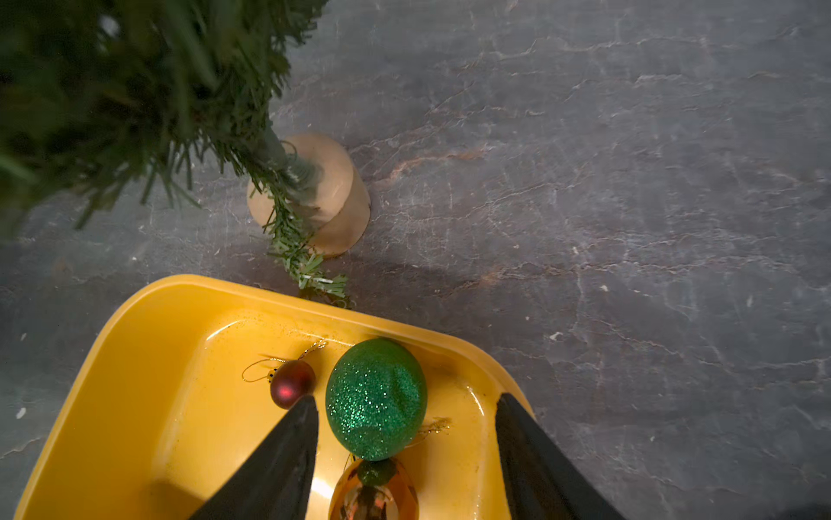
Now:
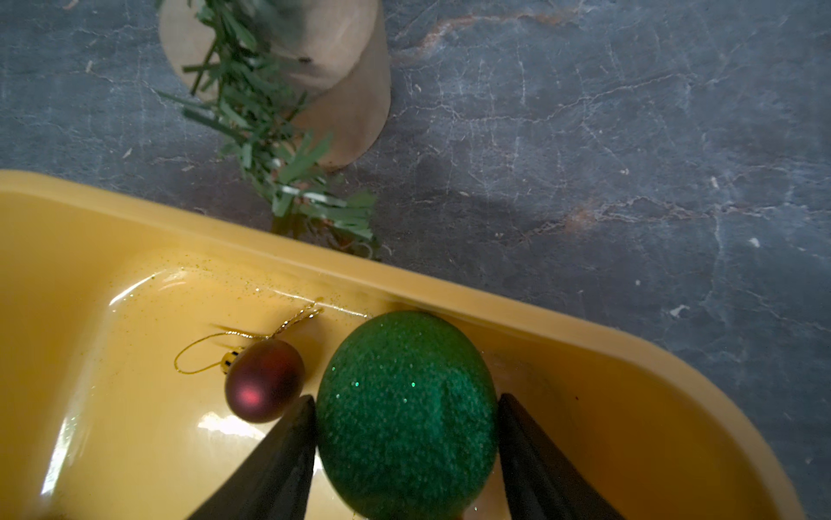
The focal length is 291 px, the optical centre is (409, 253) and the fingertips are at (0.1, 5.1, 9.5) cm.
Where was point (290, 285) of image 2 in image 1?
[308, 328]
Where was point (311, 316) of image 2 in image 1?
[321, 347]
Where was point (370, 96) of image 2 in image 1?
[354, 217]
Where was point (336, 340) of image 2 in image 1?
[335, 359]
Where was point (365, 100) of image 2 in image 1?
[351, 219]
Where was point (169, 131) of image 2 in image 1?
[241, 238]
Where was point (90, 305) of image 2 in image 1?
[193, 345]
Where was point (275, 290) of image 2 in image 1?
[300, 331]
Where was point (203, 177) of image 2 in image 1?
[259, 264]
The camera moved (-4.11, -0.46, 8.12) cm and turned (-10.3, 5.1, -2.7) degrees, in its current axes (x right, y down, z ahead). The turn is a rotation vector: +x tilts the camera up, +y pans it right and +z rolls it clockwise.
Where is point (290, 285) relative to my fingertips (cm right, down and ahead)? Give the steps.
Same point in image 1: (308, 328)
Lens distortion: small, but non-square pixels can throw off triangulation
Depth by eye ≈ 13.0 cm
Right of the camera = (x − centre x) × depth ÷ focal length = (290 − 409) × 13.0 ÷ 291 = -5.3 cm
Down from the camera = (y − centre y) × depth ÷ focal length = (285 − 253) × 13.0 ÷ 291 = 1.4 cm
From the fingertips = (right, down, depth) − fingertips = (-5.3, 1.4, 13.0) − (0.1, 5.1, 9.5) = (-5.4, -3.7, 3.5) cm
Would closing now pinch that exact spot? no
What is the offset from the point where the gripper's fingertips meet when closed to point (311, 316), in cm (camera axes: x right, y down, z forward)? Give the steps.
Same point in image 1: (321, 347)
Lens distortion: small, but non-square pixels can throw off triangulation
Depth by eye ≈ 12.8 cm
Right of the camera ≈ -4.3 cm
Down from the camera ≈ 2.6 cm
From the fingertips = (right, down, depth) − fingertips = (-4.3, 2.6, 12.8) − (0.1, 5.1, 9.5) = (-4.4, -2.5, 3.3) cm
Would closing now pinch that exact spot? no
